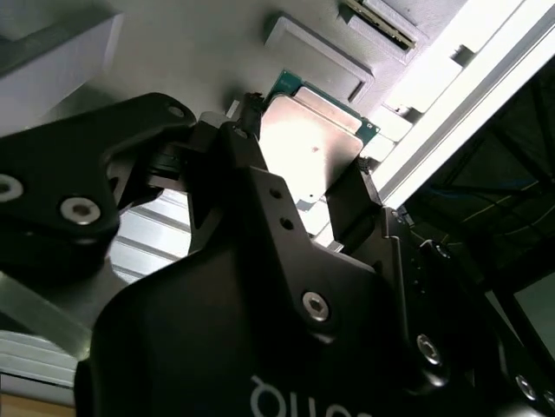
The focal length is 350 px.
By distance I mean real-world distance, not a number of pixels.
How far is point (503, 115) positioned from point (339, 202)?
1141 mm

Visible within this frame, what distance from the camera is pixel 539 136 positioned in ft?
3.527

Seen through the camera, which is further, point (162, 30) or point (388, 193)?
point (388, 193)

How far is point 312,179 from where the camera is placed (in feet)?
0.511

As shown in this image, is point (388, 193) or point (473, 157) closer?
point (388, 193)

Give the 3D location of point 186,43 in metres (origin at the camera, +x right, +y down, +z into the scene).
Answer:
(-0.047, -0.085, 0.178)

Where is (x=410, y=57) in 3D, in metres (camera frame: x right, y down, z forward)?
(0.062, -0.068, 0.156)

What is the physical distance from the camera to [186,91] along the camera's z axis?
0.195 metres

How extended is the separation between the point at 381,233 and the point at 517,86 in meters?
0.147

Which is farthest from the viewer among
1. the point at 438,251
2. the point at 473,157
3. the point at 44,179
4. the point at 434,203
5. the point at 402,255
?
the point at 434,203

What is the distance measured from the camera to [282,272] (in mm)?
70

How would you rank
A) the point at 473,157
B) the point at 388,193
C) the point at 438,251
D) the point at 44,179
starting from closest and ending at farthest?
the point at 44,179, the point at 438,251, the point at 388,193, the point at 473,157

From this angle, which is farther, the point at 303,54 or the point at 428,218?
the point at 428,218

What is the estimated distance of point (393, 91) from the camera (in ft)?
0.651

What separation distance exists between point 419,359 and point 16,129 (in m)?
0.138

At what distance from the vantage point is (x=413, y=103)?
20.3 centimetres

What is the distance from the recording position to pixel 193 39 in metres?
0.176

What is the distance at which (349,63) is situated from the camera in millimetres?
172

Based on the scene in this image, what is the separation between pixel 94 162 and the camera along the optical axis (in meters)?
0.074

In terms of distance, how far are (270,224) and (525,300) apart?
1288 mm

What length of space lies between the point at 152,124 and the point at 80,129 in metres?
0.020

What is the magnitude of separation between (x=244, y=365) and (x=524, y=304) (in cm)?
130.1

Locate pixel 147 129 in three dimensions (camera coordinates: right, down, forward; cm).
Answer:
(-3.5, -2.1, 9.3)
